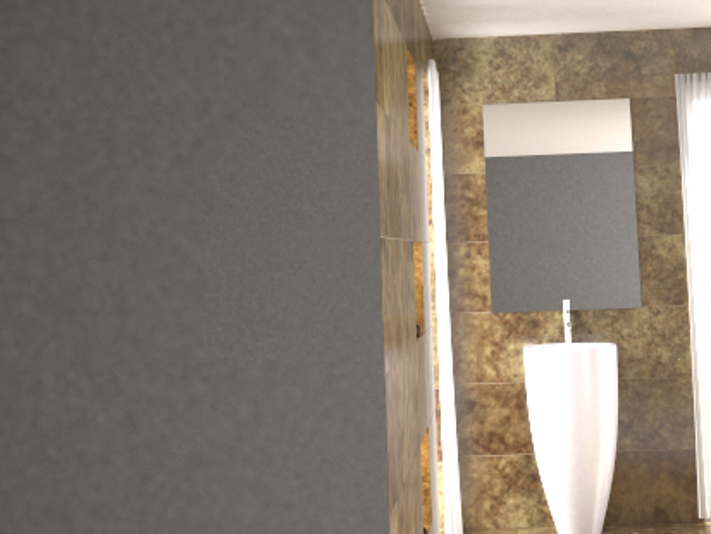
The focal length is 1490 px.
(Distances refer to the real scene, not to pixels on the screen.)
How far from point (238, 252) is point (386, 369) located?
0.50 metres

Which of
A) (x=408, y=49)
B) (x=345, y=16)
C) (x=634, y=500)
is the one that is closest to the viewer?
(x=345, y=16)

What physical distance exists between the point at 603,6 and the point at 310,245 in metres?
3.33

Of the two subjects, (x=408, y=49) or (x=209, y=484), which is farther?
(x=408, y=49)

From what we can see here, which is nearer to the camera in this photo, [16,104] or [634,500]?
[16,104]

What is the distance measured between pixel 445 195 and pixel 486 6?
132 centimetres

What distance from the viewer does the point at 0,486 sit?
4090 millimetres

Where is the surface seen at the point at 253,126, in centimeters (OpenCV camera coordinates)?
(-27, -38, 402)

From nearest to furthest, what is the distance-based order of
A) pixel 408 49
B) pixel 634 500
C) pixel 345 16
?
pixel 345 16
pixel 408 49
pixel 634 500

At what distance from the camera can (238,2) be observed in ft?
13.2

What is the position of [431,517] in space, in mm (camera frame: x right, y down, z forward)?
(299, 955, 6015)

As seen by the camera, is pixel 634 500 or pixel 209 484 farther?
pixel 634 500

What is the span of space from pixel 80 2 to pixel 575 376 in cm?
391

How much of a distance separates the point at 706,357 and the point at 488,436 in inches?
46.4

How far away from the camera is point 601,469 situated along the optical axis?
7.36 metres

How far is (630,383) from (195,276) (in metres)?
4.14

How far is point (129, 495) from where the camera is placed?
4.06 metres

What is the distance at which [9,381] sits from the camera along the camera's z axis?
409 cm

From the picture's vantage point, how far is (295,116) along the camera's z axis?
4.00 meters

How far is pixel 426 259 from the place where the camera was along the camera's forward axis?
6.29 metres

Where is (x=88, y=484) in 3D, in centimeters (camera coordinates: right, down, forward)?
(-69, 55, 407)

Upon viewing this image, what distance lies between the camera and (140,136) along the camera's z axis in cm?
405

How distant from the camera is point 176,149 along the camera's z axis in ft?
13.2
